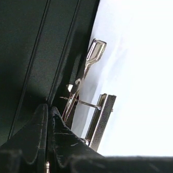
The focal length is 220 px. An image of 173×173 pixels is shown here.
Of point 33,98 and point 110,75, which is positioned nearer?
point 33,98

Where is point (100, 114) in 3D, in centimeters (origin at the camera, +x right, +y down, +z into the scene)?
(0.9, 1.9, 15.7)

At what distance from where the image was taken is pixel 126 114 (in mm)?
184

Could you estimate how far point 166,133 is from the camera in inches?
8.03

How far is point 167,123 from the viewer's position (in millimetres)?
201

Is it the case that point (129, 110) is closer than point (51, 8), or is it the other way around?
point (51, 8)

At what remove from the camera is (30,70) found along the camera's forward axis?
0.137m

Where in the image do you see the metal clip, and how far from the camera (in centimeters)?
(101, 120), 15.9 centimeters

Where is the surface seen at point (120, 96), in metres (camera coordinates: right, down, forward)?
(0.025, 0.007, 0.177)

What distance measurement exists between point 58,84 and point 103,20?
54 millimetres

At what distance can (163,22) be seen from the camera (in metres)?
0.178

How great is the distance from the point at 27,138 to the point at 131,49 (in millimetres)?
113

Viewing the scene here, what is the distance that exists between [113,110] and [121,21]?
6.7 cm

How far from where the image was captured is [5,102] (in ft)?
0.439

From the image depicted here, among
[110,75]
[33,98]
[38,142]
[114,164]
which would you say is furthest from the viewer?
[110,75]

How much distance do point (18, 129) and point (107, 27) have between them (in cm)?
9.3

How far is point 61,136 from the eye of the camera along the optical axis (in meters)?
0.092

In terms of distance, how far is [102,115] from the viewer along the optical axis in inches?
6.22
